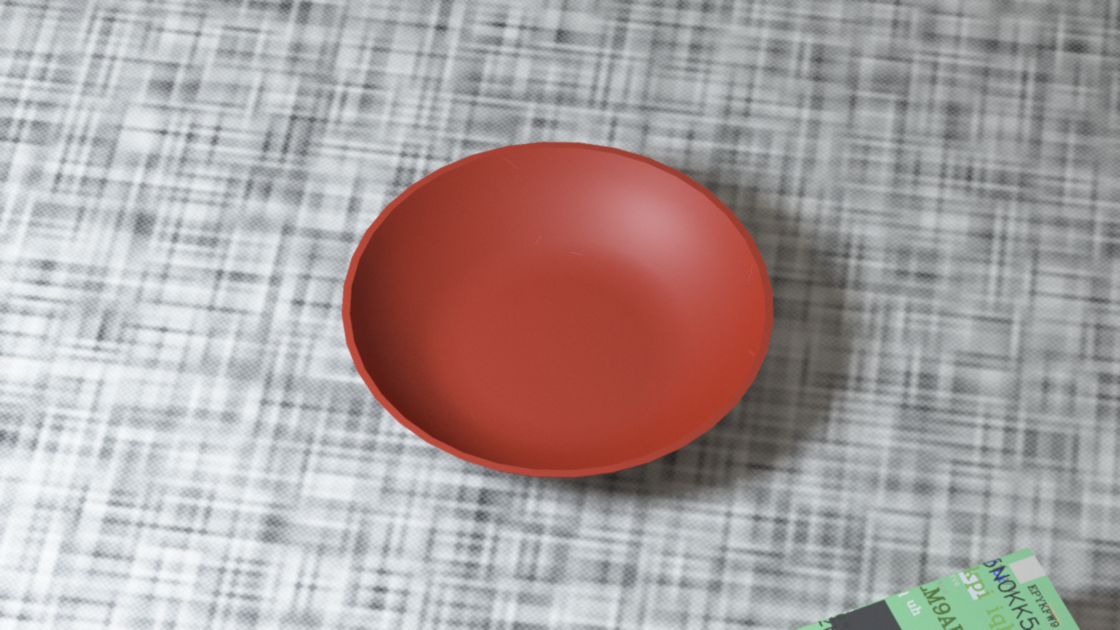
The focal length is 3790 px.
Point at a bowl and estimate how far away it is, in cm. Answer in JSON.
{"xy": [557, 309], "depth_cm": 142.6}
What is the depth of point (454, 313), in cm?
142.5
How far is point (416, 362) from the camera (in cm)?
140.4
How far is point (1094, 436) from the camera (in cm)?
139.6
